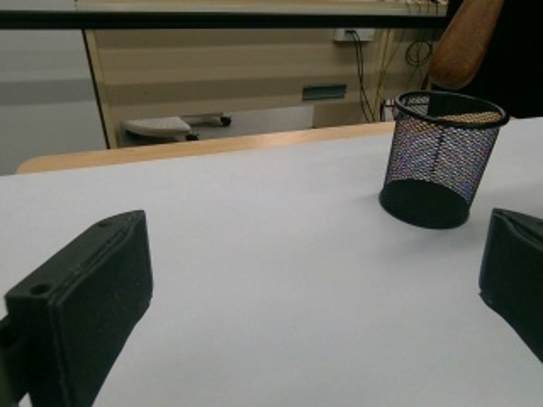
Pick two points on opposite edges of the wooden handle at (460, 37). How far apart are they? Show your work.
True span ≈ 2.8 cm
Edges: (446, 31), (486, 50)
Span in the image = √((486 − 446)² + (50 − 31)²) = 44 px
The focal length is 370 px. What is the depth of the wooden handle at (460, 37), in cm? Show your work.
Distance = focal length × true span ÷ span in the image = 370 × 2.8 ÷ 44 = 23.5 cm
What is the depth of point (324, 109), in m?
1.70
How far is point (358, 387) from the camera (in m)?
0.19
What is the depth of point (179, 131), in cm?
193.2
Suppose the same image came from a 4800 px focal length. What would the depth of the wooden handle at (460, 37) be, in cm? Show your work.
Distance = focal length × true span ÷ span in the image = 4800 × 2.8 ÷ 44 = 305.5 cm
